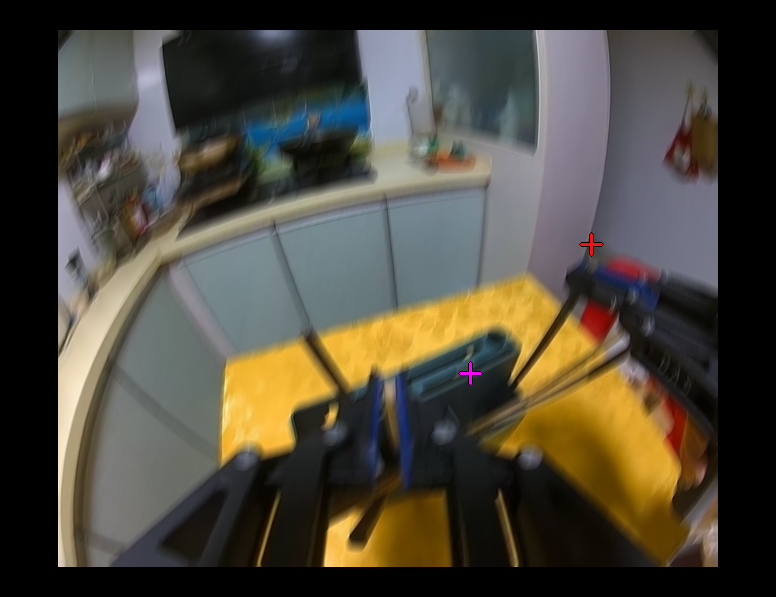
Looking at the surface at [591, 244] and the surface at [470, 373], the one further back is the surface at [591, 244].
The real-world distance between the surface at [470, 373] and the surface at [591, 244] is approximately 2.351 m.
